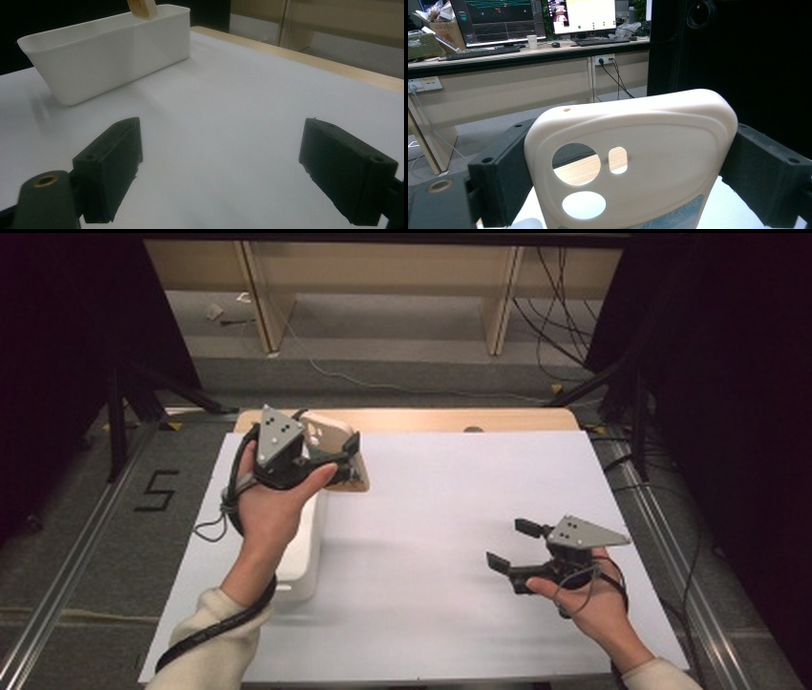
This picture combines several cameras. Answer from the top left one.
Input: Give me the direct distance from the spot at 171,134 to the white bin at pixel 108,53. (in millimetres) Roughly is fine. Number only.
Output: 172
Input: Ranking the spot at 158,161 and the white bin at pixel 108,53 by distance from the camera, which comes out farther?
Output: white bin at pixel 108,53
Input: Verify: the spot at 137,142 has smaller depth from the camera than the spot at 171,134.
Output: Yes
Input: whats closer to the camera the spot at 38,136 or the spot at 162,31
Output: spot at 38,136
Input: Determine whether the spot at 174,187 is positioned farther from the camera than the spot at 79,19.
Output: No
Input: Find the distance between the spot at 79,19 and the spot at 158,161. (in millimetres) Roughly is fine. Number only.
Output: 608
